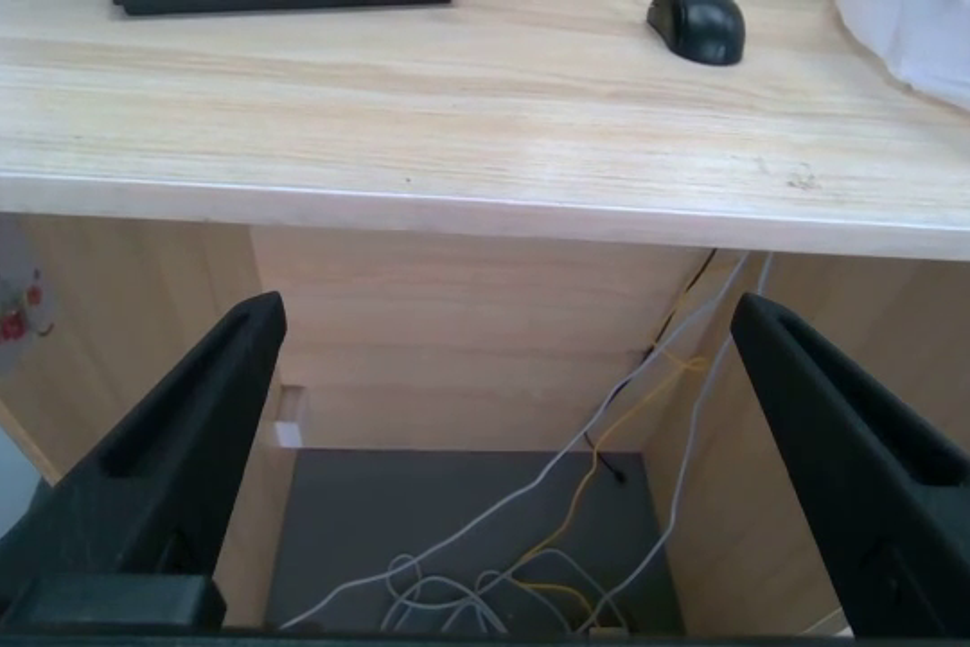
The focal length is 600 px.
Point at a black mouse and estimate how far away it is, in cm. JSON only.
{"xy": [697, 27], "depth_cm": 38.3}
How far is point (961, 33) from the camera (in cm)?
34.5
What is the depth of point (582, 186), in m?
0.270
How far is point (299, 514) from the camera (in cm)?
110.6
